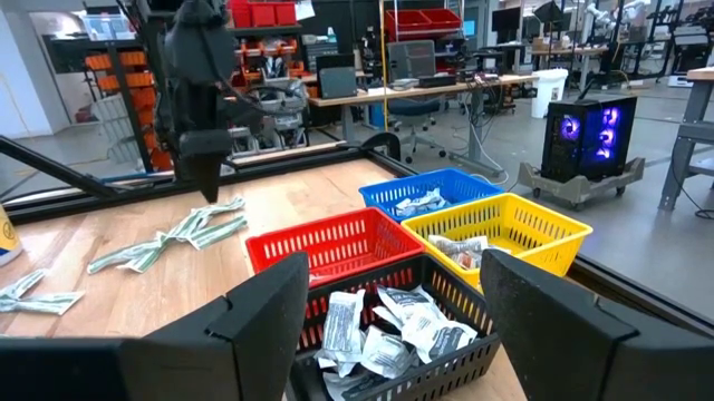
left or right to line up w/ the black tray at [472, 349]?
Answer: right
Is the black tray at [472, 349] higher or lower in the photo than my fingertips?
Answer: lower
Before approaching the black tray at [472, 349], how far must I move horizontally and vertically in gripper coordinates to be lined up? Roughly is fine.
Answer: right 0.07 m, down 0.12 m
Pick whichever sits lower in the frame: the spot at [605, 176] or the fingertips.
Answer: the fingertips
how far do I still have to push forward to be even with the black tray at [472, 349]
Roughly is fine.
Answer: 0.10 m
